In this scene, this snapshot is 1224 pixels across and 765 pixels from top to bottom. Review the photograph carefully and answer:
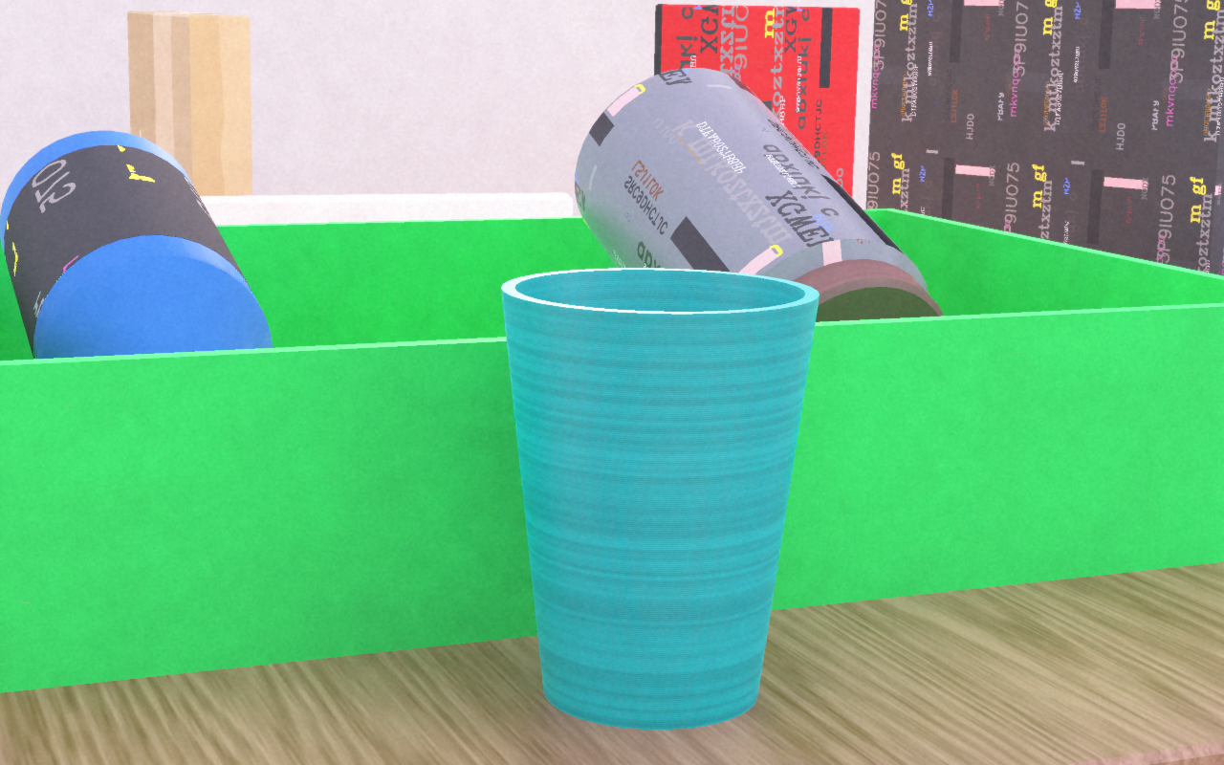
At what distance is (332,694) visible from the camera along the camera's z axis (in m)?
0.450

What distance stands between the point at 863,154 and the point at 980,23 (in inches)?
107.53

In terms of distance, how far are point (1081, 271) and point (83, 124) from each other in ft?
13.848

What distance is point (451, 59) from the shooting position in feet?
13.496

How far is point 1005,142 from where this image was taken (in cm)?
100.7

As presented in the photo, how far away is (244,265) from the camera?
0.707 m

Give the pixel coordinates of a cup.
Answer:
[655,481]

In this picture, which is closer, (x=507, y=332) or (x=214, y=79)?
(x=507, y=332)

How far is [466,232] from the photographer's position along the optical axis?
73.5cm

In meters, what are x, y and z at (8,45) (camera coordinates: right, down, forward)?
(-1.432, -0.800, 4.697)

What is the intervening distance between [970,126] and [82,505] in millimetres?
669

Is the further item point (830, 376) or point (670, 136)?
point (670, 136)

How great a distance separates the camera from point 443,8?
13.464 feet

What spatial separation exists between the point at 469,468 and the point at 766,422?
3.56 inches

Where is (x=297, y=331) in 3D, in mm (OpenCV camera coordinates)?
(-114, -19, 718)

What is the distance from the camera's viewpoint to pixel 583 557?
16.72 inches

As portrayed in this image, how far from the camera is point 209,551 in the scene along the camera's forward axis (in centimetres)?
45.9

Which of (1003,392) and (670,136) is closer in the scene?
(1003,392)
